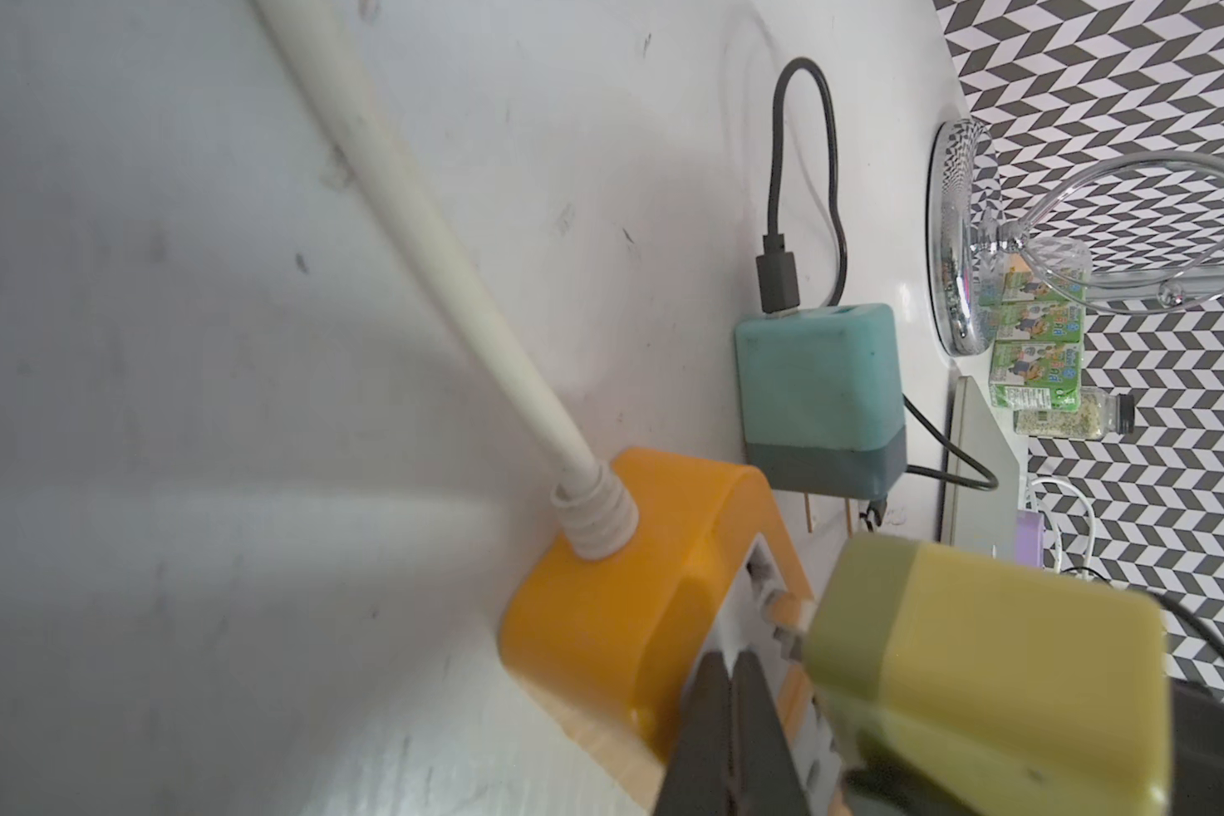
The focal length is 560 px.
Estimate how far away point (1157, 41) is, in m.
0.383
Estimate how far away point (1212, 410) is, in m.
0.728
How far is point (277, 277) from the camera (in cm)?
7.1
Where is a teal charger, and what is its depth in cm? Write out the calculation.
Pixel: (818, 358)
Opposite edges: (813, 309), (830, 495)
Size in the image = √((830 - 813)² + (495 - 309)²) = 187 px
Physical size ≈ 5.1 cm
Depth = focal length · physical size / size in the image = 560 · 5.1 / 187 = 15.3 cm
